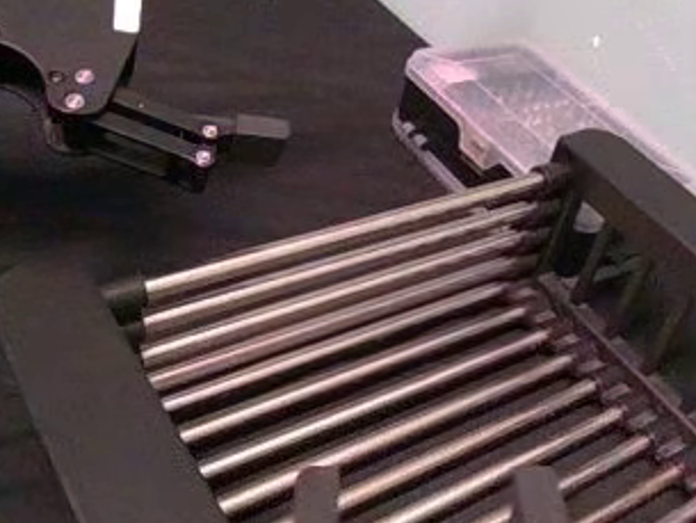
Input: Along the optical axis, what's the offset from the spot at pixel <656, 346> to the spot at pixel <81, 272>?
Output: -10.4 centimeters.
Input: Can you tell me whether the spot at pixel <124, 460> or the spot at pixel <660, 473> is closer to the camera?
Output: The spot at pixel <124, 460> sits closer.
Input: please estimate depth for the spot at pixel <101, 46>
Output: About 28.6 centimeters from the camera.
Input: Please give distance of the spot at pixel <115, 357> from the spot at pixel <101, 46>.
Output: Around 10.2 centimeters, point to point.
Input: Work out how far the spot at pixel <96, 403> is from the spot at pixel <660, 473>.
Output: That's roughly 22.7 centimeters.
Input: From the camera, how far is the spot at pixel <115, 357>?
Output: I'd estimate 25.0 centimeters.
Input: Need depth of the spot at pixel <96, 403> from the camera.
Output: Depth: 23.7 centimeters.
